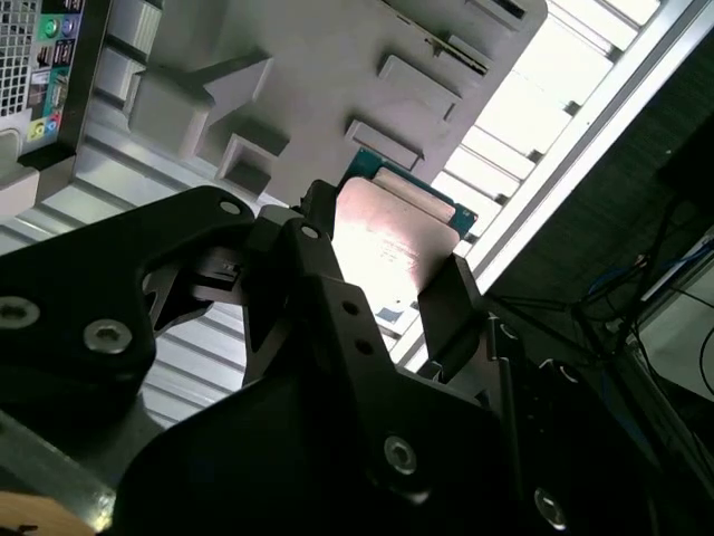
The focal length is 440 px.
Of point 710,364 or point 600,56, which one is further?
point 710,364

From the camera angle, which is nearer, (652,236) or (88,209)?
(88,209)

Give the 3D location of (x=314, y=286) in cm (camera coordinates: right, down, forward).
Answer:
(-0.9, 0.5, 9.1)

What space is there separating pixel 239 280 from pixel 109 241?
36 millimetres

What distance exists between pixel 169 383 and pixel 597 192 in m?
1.155

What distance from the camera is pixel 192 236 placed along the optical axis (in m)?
0.095

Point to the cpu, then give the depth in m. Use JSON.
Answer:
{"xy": [393, 228], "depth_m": 0.151}

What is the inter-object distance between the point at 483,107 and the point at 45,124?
0.304 m

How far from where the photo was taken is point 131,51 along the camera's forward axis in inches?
12.13

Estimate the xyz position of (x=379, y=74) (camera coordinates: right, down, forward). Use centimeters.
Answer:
(1.6, -12.4, 28.7)

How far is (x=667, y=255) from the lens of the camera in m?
1.243

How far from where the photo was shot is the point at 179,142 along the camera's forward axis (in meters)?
0.189

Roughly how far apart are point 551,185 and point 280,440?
326 mm

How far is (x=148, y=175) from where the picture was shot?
0.355m

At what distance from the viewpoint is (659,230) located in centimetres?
114.5

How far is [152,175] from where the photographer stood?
35.4 cm

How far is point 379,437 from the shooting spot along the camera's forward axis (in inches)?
2.54

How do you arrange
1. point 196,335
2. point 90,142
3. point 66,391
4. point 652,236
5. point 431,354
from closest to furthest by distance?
point 66,391, point 431,354, point 90,142, point 196,335, point 652,236
